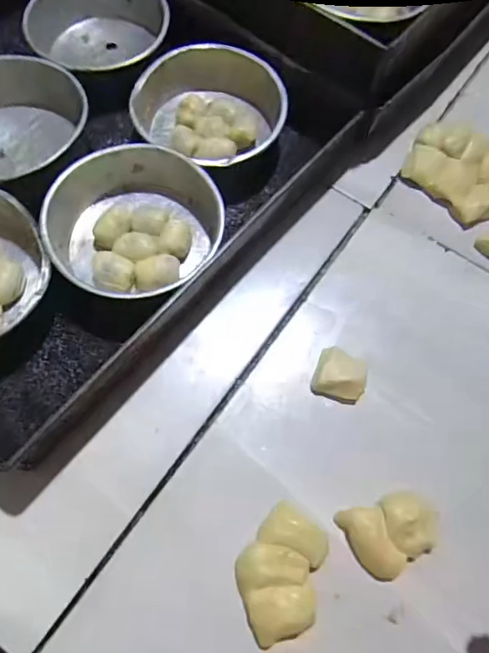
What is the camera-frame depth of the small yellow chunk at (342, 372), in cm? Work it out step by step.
Edges: (315, 368), (366, 384)
True size parallel to the image plane ≈ 4.8 cm
Apparent size = √((366 - 315)² + (384 - 368)²) = 53 px
Focal length ≈ 480 px
Depth = focal length · true size / apparent size = 480 · 4.8 / 53 = 43.5 cm
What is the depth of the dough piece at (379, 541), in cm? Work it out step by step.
Edges: (353, 554), (432, 506)
True size parallel to the image plane ≈ 7.2 cm
Apparent size = √((432 - 353)² + (554 - 506)²) = 92 px
Depth = focal length · true size / apparent size = 480 · 7.2 / 92 = 37.6 cm
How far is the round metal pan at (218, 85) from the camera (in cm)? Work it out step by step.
Edges: (128, 105), (288, 105)
True size parallel to the image plane ≈ 16.9 cm
Apparent size = 288 - 128 = 160 px
Depth = focal length · true size / apparent size = 480 · 16.9 / 160 = 50.7 cm
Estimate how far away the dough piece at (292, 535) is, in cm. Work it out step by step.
Edges: (264, 519), (328, 553)
True size parallel to the image plane ≈ 5.6 cm
Apparent size = √((328 - 264)² + (553 - 519)²) = 72 px
Depth = focal length · true size / apparent size = 480 · 5.6 / 72 = 37.3 cm
